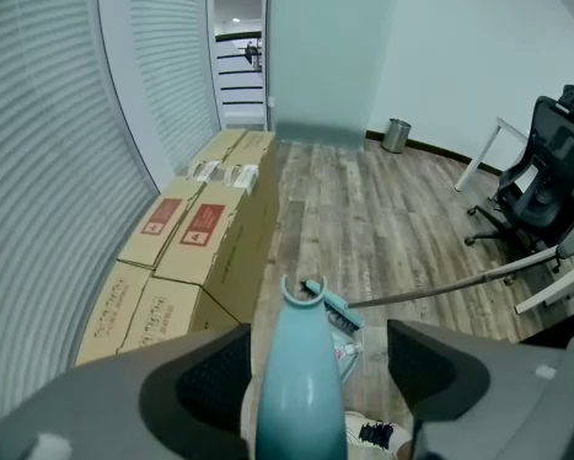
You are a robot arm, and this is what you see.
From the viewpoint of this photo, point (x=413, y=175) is 1.360 meters away.
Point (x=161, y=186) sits 0.508 meters from the camera.
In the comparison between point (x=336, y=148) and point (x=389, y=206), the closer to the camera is point (x=389, y=206).
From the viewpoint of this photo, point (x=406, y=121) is 1.504 meters away.
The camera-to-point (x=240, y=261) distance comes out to 0.510 meters.
